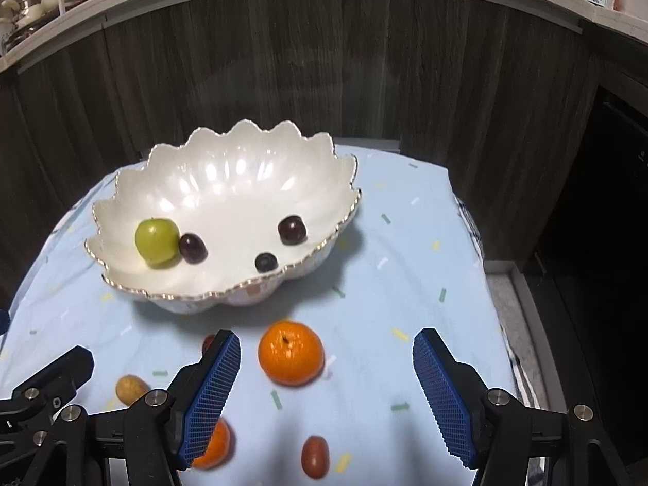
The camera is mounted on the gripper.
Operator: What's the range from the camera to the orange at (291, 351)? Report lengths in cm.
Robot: Roughly 20.6 cm.
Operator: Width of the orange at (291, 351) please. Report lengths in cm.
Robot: It measures about 4.6 cm.
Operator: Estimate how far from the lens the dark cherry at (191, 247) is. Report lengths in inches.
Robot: It's about 11.4 in away.
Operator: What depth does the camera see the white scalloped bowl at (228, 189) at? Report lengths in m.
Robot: Depth: 0.384 m.
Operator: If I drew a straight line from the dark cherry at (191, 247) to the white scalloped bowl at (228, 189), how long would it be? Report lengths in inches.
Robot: Just about 4.7 in.
